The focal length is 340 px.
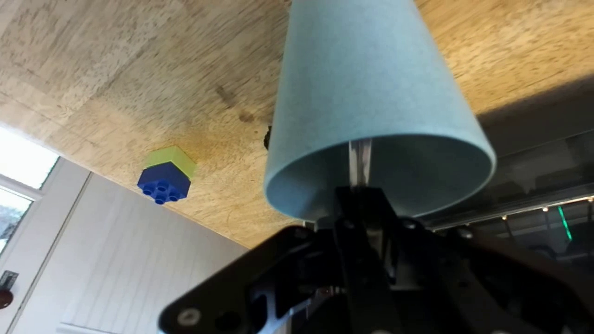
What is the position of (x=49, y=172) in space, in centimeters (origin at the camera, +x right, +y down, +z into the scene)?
(-101.7, 1.4, 138.8)

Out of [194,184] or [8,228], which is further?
[8,228]

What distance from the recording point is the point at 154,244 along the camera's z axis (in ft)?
5.365

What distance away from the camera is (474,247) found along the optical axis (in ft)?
0.369

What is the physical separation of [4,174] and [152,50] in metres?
1.407

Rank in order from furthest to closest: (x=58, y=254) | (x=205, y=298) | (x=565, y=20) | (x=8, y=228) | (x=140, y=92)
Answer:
1. (x=58, y=254)
2. (x=8, y=228)
3. (x=140, y=92)
4. (x=565, y=20)
5. (x=205, y=298)

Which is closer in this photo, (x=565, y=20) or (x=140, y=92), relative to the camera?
(x=565, y=20)

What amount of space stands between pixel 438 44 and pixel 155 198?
0.278 meters

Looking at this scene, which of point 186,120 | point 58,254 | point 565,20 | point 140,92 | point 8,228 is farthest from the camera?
point 58,254

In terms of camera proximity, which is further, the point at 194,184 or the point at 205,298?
the point at 194,184

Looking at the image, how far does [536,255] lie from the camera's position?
108 mm

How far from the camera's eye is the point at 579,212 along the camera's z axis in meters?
0.224

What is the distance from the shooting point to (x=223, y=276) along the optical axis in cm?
9.8

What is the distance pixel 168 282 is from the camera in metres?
1.616

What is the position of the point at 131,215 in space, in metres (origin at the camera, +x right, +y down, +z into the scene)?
(-0.787, 0.218, 1.596)

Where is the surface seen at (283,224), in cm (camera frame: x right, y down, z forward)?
(-2.2, 7.4, 45.7)

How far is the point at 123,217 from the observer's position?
1.560 meters

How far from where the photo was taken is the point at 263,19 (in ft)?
0.728

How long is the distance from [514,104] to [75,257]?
1553 millimetres

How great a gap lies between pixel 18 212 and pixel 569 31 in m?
1.598

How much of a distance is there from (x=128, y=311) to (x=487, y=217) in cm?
156.2

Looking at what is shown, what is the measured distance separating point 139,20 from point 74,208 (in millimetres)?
1461

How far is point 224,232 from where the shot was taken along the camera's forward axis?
0.485 meters
